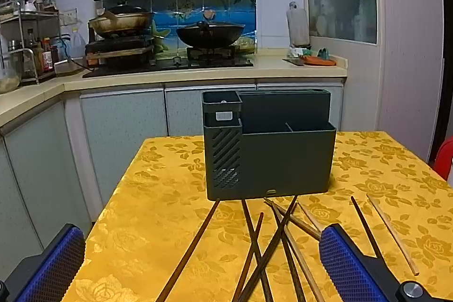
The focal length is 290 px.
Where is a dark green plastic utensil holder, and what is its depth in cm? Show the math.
Position in the image: (270, 143)
Edge pixels: (267, 91), (273, 196)
Apparent size = sqrt((273 - 267)^2 + (196 - 91)^2) = 105 px
Actual size ≈ 17.0 cm
Distance = focal length * actual size / apparent size = 290 * 17.0 / 105 = 47.0 cm
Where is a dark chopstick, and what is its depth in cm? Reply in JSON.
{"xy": [246, 266], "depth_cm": 33.2}
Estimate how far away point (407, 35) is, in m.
0.765
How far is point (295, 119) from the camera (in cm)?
46.2
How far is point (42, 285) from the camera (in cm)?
7.5
